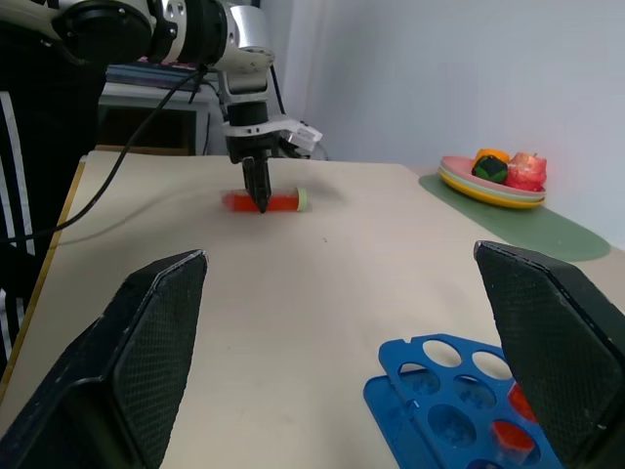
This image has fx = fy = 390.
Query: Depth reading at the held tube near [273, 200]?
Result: around 52.6 cm
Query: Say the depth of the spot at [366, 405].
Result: around 27.8 cm
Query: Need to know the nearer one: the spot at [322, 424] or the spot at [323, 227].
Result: the spot at [322, 424]
